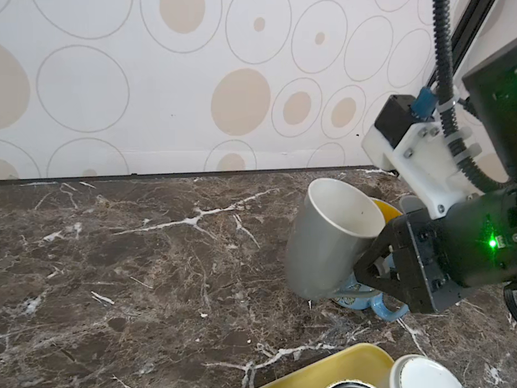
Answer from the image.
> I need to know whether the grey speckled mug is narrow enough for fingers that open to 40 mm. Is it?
no
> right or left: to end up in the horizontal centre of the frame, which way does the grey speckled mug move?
left
